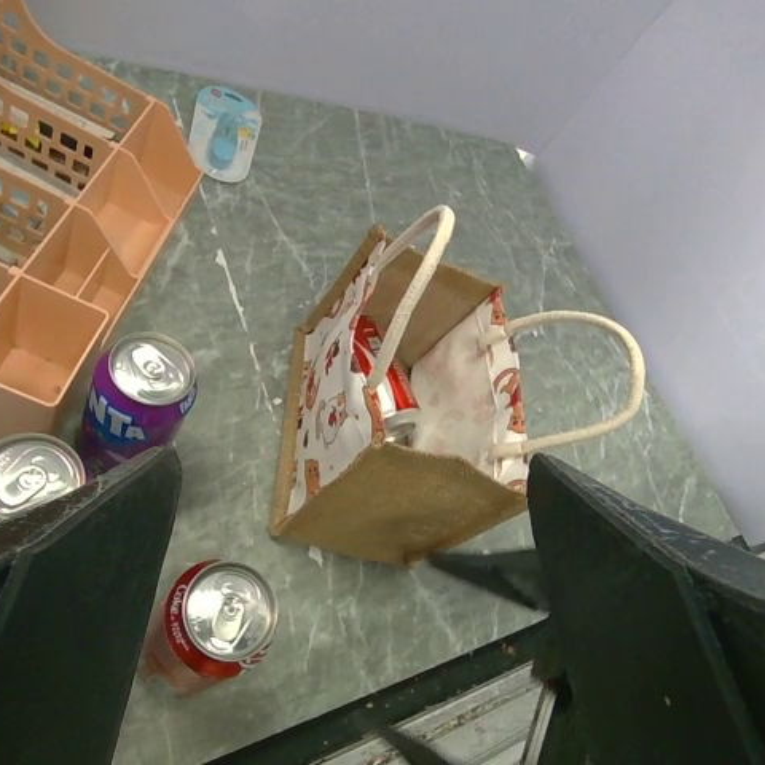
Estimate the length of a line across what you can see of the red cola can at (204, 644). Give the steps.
Physical size ≈ 8.1 cm
Edge pixels: (184, 691), (240, 565)
Size in pixels = √((240 − 184)² + (691 − 565)²) = 138 px
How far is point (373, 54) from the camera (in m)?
0.814
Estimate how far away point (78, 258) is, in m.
0.502
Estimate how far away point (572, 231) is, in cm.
103.7
